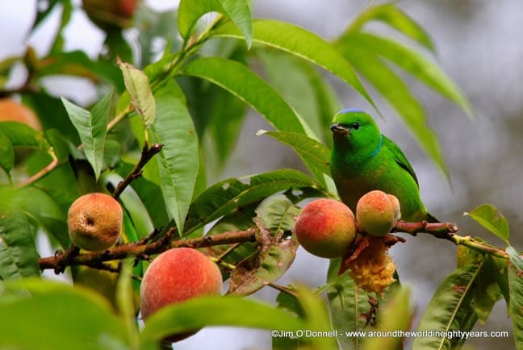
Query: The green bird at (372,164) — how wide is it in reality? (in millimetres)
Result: 54 millimeters
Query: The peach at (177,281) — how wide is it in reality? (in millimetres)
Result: 48 millimeters
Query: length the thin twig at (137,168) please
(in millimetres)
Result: 41 millimeters
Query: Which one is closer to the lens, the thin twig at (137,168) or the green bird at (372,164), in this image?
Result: the thin twig
